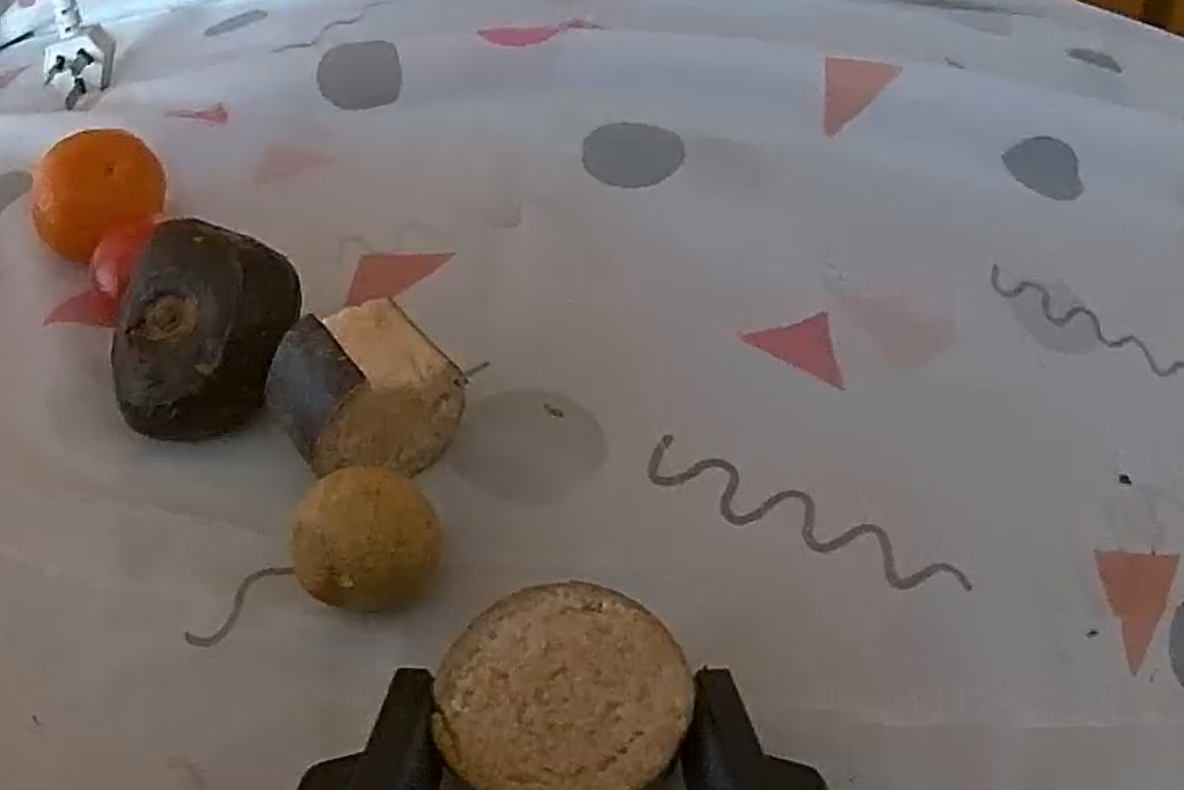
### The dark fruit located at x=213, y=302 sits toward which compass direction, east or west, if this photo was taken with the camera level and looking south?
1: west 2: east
2

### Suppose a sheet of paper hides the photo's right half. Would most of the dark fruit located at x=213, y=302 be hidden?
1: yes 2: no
2

